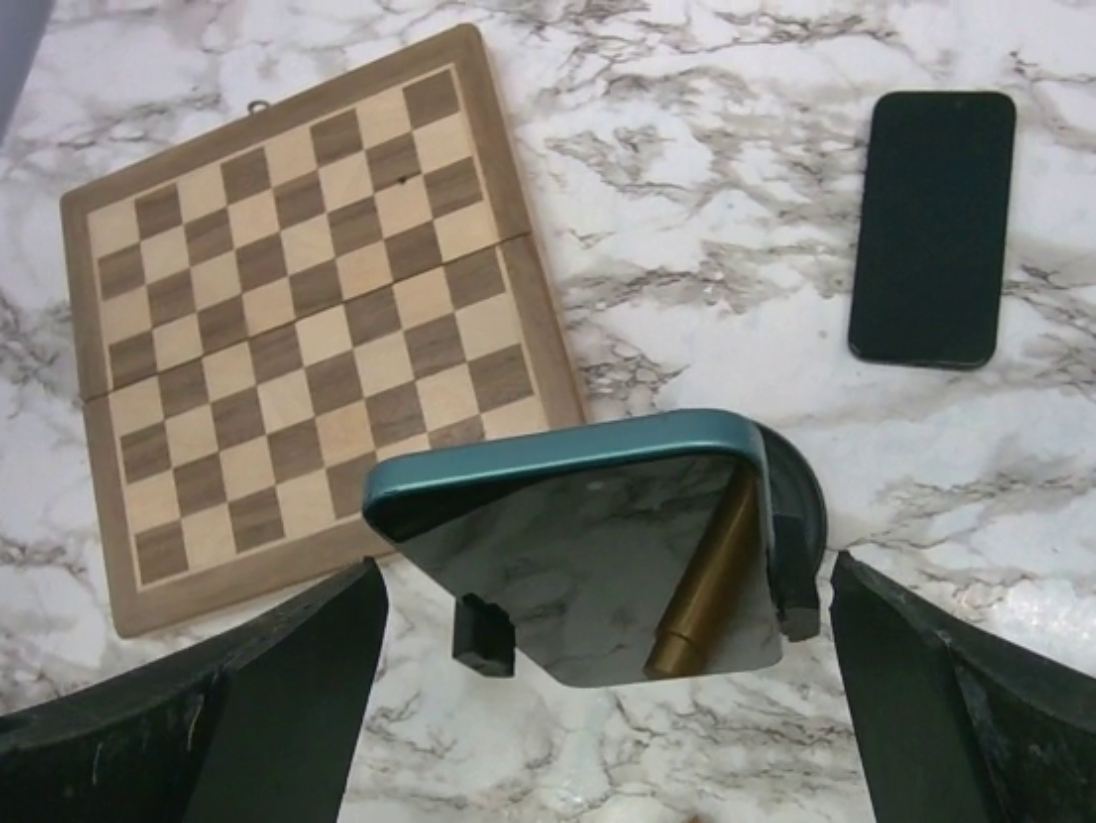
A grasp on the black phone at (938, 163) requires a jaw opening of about 6.9cm.
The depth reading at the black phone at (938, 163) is 39.9cm.
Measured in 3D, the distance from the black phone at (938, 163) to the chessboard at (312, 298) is 34.7cm.
